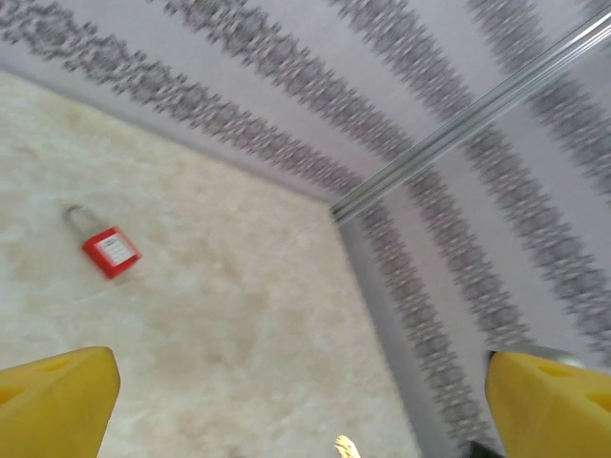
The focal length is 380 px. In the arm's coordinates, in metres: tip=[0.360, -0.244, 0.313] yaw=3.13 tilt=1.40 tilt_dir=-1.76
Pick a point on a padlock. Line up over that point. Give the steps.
Padlock: pixel (110, 250)
Spot straight below the gripper: below the picture
Error right in the picture ≈ -0.010 m
Error up in the picture ≈ 0.234 m
Picture right, in the arm's axes = (cos(yaw), sin(yaw)) = (cos(3.13), sin(3.13)) = (-1.000, 0.012)
Picture up, in the arm's axes = (-sin(yaw), cos(yaw)) = (-0.012, -1.000)
Move = error right · picture right + error up · picture up = -0.010 · (-1.000, 0.012) + 0.234 · (-0.012, -1.000) = (0.007, -0.234) m
Goal = tip + move = (0.360, -0.244) + (0.007, -0.234) = (0.367, -0.478) m
Distance to move = √(0.007² + (-0.234)²) = 0.234 m
Lined up before moving (within 0.02 m)? 0.234 ≥ 0.02, so no
